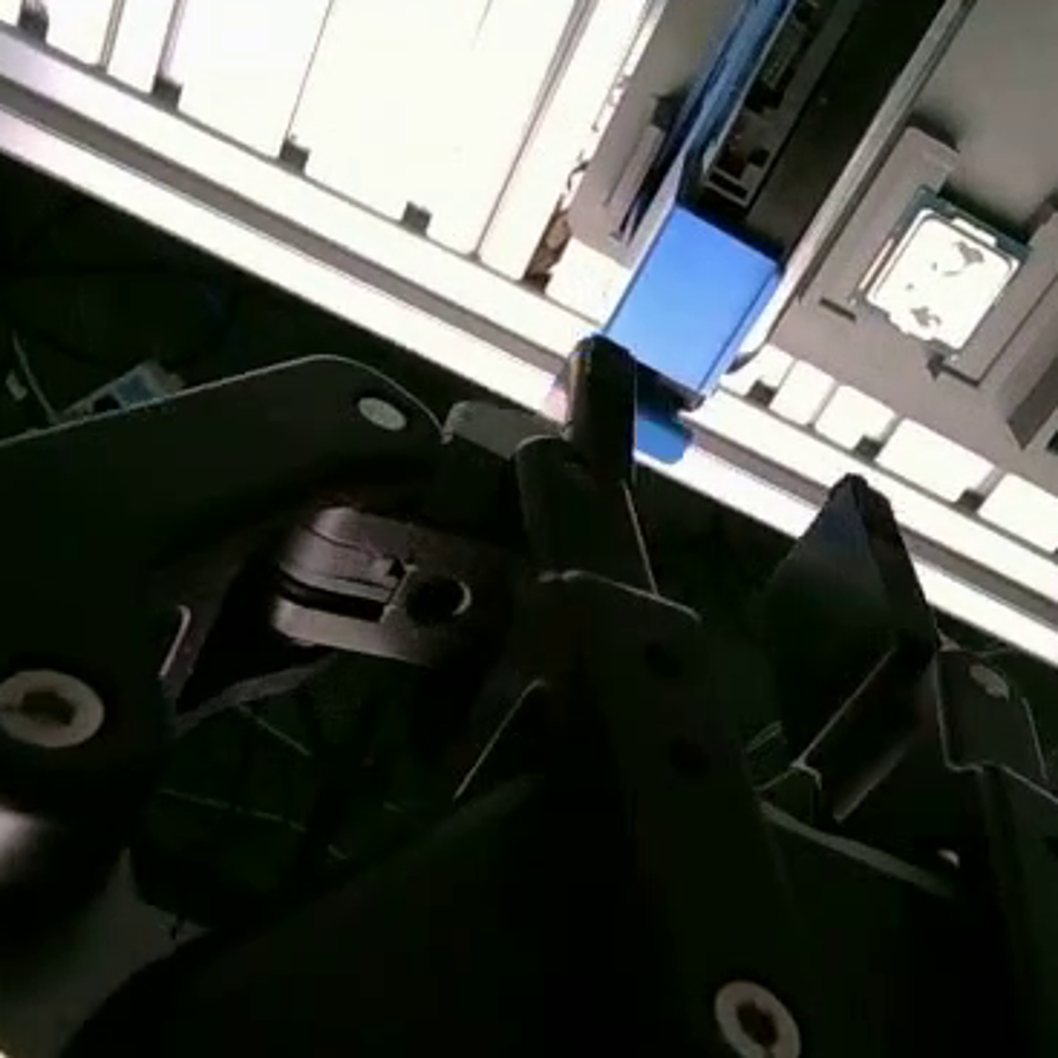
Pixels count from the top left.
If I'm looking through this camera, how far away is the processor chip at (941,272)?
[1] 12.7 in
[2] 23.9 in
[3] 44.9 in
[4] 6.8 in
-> [1] 12.7 in
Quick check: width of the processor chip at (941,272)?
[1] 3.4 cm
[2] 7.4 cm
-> [1] 3.4 cm
